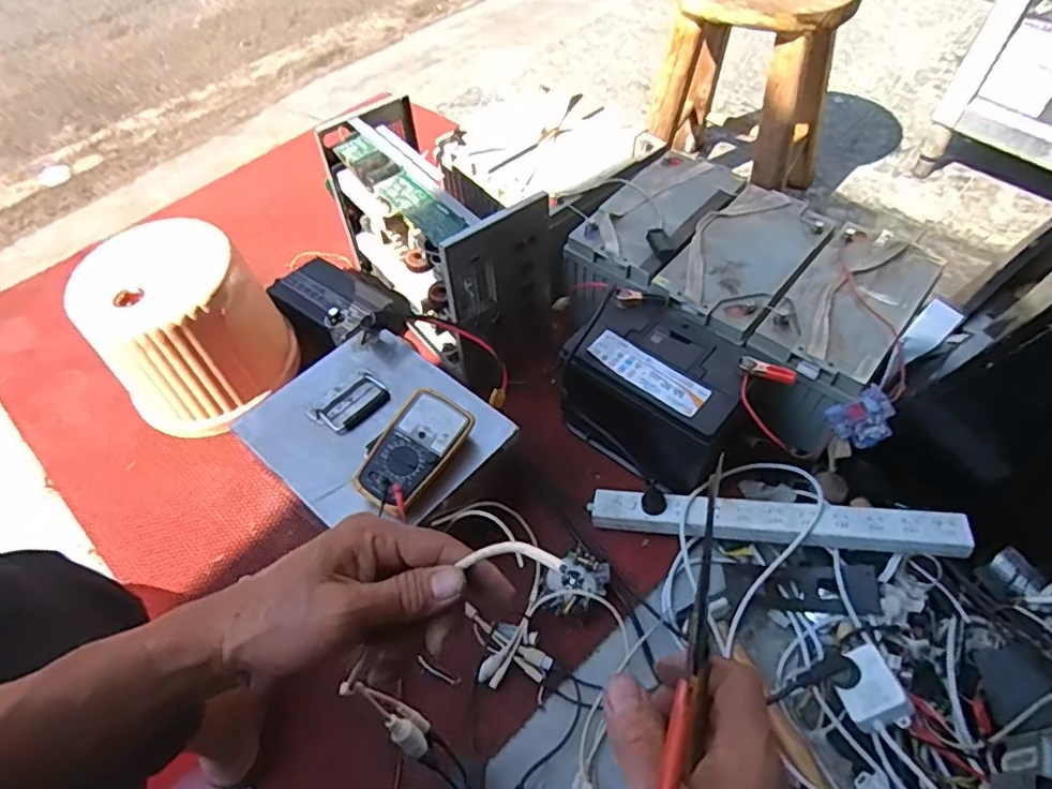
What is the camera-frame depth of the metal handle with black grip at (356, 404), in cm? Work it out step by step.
Edge pixels: (325, 425), (383, 384)
Real span across the line of sight ≈ 10.2 cm
Apparent span = sqrt((383 - 325)^2 + (425 - 384)^2) = 71 px
Focal length ≈ 640 px
Depth = focal length * real span / apparent span = 640 * 10.2 / 71 = 91.9 cm
